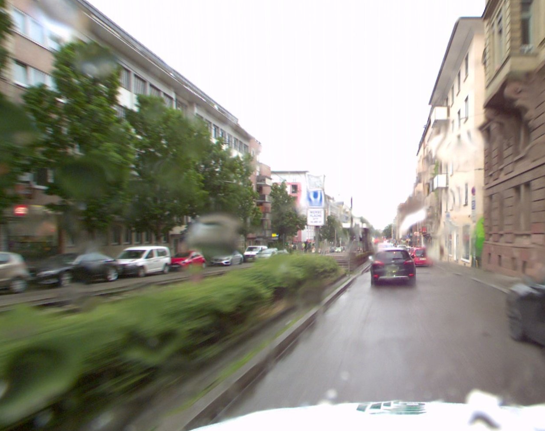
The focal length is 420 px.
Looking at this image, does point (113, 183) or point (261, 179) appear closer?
point (113, 183)

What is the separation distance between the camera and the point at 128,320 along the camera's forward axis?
13.8 feet

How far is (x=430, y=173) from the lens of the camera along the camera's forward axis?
45315 mm

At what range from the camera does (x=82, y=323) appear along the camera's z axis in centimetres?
388

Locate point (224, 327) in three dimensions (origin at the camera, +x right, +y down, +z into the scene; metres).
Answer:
(-0.61, 1.61, 6.36)

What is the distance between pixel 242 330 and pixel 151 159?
28677 mm

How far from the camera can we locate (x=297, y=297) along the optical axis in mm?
10709

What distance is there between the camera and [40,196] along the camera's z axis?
2973cm

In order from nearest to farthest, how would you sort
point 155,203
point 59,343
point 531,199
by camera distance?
point 59,343
point 531,199
point 155,203

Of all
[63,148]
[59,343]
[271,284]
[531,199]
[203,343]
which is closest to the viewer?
[59,343]

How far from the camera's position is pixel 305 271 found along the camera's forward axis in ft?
37.8

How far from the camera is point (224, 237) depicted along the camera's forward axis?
58982 millimetres

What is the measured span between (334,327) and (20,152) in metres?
17.8

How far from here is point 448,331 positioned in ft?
21.7

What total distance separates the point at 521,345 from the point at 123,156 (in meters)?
26.9

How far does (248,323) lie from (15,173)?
1679cm

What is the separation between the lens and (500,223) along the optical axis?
1887 cm

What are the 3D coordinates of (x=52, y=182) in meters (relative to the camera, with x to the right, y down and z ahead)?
(-11.64, -1.66, 27.86)

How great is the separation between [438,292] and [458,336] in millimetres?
6317

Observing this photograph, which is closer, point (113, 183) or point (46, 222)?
point (113, 183)

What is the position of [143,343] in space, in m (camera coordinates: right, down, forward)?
(-1.16, 1.22, 4.42)

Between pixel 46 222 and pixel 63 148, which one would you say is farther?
pixel 46 222

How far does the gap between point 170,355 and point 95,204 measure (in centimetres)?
2310
